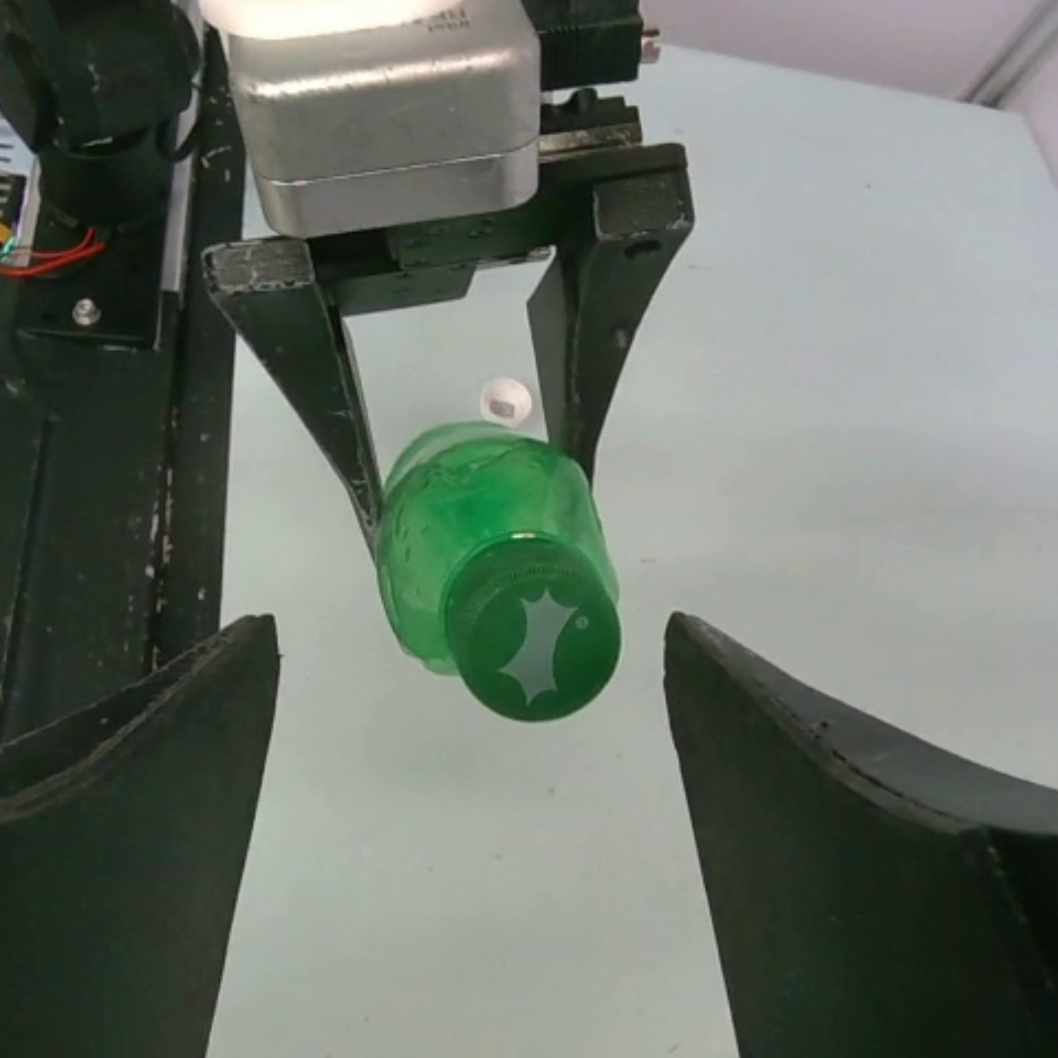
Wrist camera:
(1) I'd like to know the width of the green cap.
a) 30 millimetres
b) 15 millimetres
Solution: a)
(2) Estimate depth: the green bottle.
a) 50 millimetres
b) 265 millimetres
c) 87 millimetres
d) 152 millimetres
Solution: d)
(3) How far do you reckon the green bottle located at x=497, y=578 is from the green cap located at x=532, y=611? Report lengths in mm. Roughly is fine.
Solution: 8 millimetres
